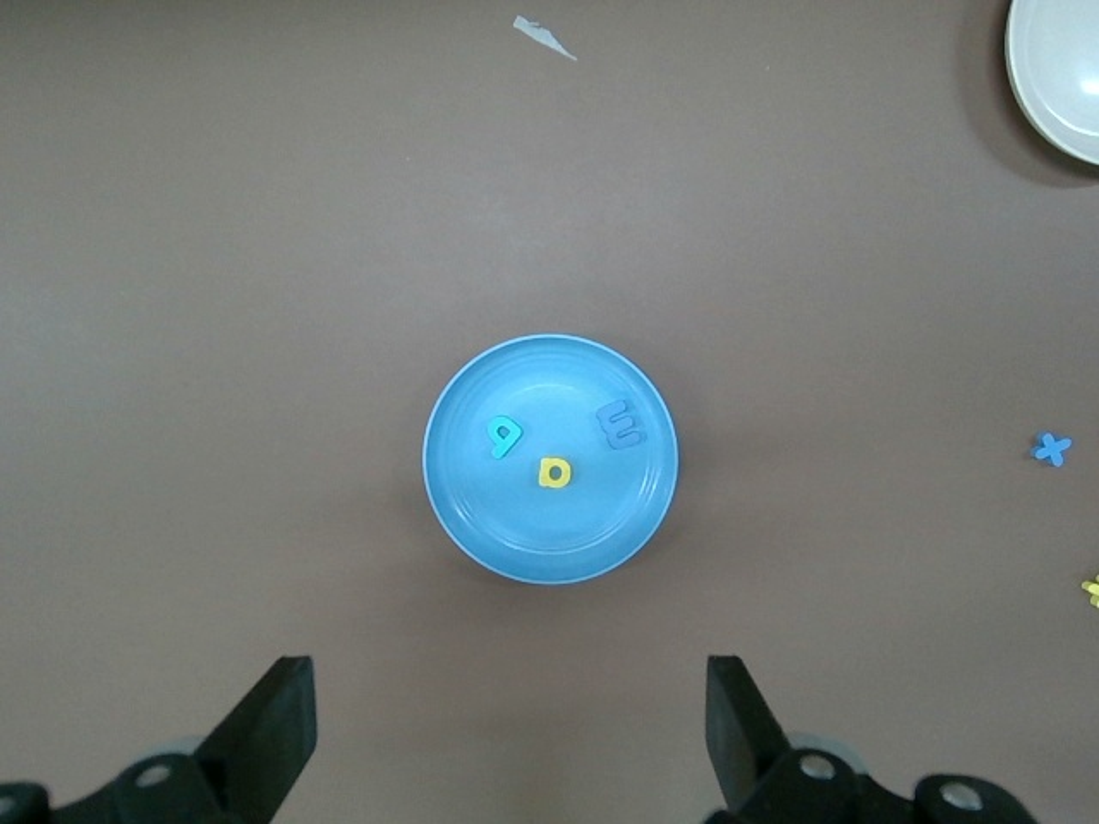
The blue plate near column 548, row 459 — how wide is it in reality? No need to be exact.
197 mm.
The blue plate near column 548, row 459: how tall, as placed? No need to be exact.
23 mm.
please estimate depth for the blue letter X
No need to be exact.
535 mm.
